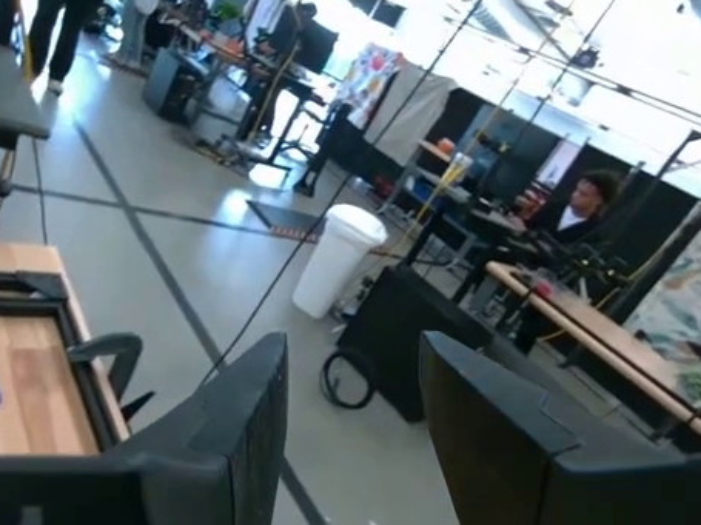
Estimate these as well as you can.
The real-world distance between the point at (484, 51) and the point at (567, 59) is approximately 3 ft.
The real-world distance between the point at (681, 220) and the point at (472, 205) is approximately 6 ft.
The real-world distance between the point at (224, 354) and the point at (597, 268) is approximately 6 ft.
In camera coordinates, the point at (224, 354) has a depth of 7 ft.
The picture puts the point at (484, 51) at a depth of 17 ft.
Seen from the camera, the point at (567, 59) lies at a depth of 15 ft.
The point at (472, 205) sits 9 ft from the camera.
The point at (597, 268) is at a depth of 9 ft.
